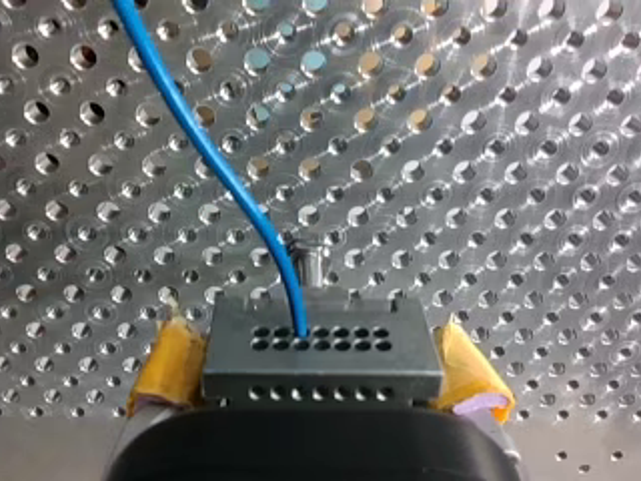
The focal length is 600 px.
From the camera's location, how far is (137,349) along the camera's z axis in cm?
27.8

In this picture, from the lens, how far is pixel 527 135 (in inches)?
9.21

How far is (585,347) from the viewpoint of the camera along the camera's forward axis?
29.0 cm

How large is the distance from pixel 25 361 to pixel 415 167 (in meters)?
0.200

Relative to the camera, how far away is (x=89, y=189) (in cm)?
23.8

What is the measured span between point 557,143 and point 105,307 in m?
0.201

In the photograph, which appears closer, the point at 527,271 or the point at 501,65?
the point at 501,65

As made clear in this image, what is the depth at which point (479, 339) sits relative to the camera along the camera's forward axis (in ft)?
0.932

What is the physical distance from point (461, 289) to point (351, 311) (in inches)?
6.07

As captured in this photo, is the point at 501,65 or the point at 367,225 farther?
the point at 367,225

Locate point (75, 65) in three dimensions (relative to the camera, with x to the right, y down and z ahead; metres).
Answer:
(-0.087, -0.062, 0.214)

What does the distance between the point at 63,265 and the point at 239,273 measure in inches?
2.93

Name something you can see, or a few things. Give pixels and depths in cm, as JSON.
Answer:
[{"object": "connector", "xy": [315, 353], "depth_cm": 11.2}]

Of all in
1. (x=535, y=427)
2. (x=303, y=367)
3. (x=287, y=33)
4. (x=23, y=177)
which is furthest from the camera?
(x=535, y=427)

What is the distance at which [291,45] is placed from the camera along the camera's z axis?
21.4 cm

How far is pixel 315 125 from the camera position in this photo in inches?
8.99

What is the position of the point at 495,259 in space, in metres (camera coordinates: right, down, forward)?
(0.076, 0.008, 0.264)

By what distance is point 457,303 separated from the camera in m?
0.272
